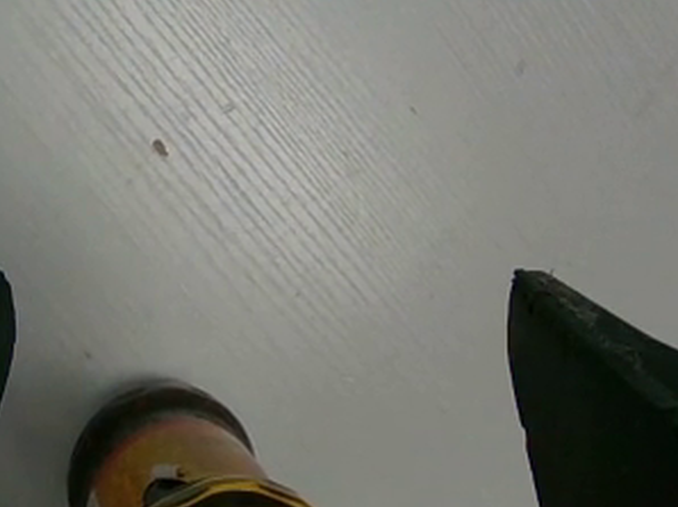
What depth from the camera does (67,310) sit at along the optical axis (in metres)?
0.31

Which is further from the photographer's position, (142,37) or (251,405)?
(251,405)

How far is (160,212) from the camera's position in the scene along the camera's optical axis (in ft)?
1.06

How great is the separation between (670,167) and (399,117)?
0.435 feet

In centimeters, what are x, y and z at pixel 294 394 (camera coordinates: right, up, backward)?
(-1.8, -5.4, -35.0)

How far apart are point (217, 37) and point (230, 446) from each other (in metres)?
0.14

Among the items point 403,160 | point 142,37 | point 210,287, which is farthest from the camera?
point 403,160

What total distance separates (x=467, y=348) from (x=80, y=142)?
0.18 metres

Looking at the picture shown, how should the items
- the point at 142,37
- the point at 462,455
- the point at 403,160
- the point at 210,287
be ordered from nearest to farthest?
the point at 142,37, the point at 210,287, the point at 403,160, the point at 462,455

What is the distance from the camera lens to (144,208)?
1.048 ft

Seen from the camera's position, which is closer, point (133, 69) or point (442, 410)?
point (133, 69)

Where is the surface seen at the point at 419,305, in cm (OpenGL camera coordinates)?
(3.2, -2.1, -36.5)

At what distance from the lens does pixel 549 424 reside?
130 mm

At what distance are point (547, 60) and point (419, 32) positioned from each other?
0.06 metres

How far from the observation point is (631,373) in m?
0.10

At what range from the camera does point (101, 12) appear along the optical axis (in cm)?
30.5

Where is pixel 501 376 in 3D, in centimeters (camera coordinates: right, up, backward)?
(6.8, -5.1, -38.3)

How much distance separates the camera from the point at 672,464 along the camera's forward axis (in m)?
0.09

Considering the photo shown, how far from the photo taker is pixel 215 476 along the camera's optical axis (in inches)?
9.45

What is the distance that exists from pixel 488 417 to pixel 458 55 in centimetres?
15.0

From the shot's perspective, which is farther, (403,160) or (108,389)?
(403,160)

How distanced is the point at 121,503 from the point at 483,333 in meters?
0.18

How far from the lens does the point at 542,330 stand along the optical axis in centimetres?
13.3
